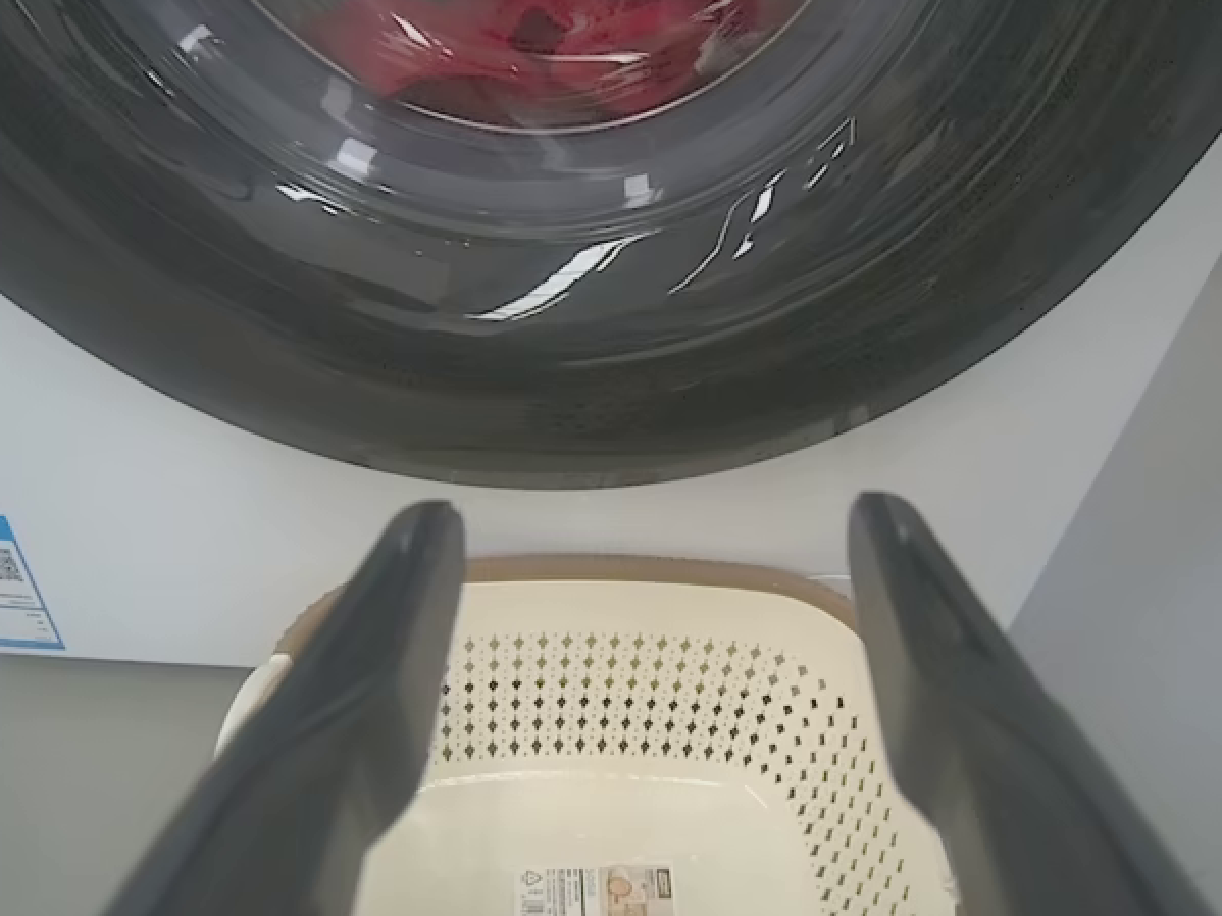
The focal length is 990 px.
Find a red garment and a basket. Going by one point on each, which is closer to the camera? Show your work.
Red garment: at (549, 52), depth ≈ 41.4 cm
Basket: at (659, 766), depth ≈ 56.3 cm
Compare the depths: 41.4 < 56.3
Closer: red garment
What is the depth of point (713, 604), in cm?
50.7
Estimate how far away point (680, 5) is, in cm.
40.9
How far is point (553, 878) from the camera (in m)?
0.51
